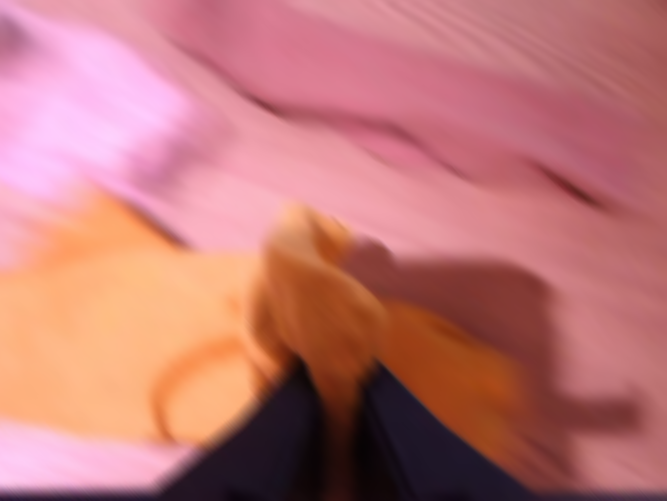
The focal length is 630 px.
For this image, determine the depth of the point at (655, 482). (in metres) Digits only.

0.306

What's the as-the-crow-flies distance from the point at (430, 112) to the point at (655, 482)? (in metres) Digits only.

0.210

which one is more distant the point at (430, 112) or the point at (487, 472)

point at (430, 112)

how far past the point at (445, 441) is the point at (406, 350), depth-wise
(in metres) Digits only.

0.176

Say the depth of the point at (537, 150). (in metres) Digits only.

0.330

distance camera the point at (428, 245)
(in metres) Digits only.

0.310

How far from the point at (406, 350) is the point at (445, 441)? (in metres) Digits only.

0.177

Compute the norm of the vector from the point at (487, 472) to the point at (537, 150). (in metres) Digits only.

0.273

